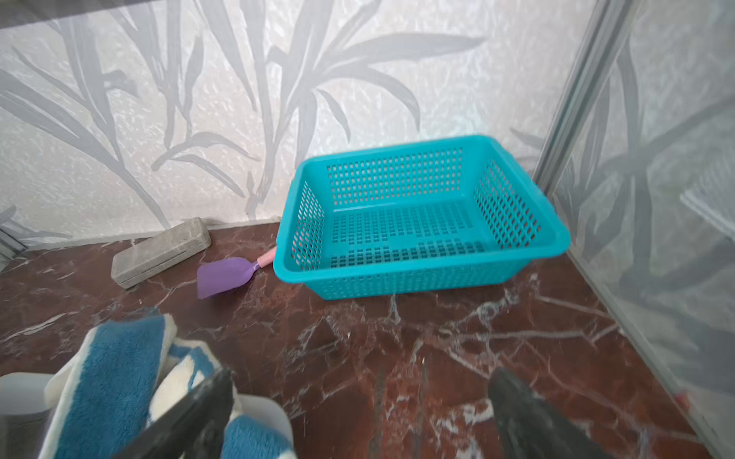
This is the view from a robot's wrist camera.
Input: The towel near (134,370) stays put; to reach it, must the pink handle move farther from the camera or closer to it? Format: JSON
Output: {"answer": "closer"}
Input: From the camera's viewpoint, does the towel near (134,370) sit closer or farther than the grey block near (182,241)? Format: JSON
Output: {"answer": "closer"}
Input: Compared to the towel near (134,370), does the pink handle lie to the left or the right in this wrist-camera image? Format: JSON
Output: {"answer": "right"}
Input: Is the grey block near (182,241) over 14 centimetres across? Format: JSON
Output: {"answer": false}
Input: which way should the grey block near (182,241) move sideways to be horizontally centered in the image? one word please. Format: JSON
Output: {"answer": "right"}
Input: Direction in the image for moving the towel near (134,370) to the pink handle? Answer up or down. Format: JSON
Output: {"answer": "up"}
